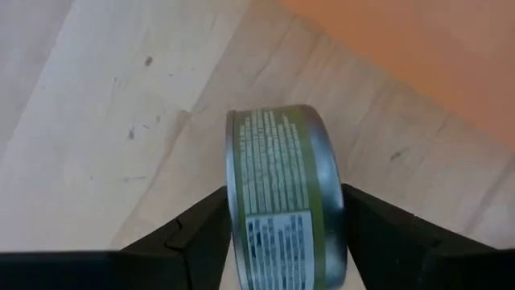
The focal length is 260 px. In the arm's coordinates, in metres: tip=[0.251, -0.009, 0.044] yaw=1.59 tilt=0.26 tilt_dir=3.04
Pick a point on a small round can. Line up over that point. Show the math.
Small round can: at (281, 200)
Where the gripper would land: (283, 193)
Error right in the image ≈ -0.004 m
Error up in the image ≈ 0.005 m (measured in the arm's xy plane; from this camera angle, the point appears below the landing spot)
Image right, in the arm's axes = (cos(yaw), sin(yaw)) = (cos(1.59), sin(1.59)) = (-0.019, 1.000)
Image up, in the arm's axes = (-sin(yaw), cos(yaw)) = (-1.000, -0.019)
Move = error right × image right + error up × image up = -0.004 × (-0.019, 1.000) + 0.005 × (-1.000, -0.019) = (-0.005, -0.004) m
New position = tip + move = (0.251, -0.009) + (-0.005, -0.004) = (0.246, -0.013) m
Distance to move = √((-0.005)² + (-0.004)²) = 0.006 m
Lined up before moving (within 0.02 m)? 0.006 < 0.02, so yes
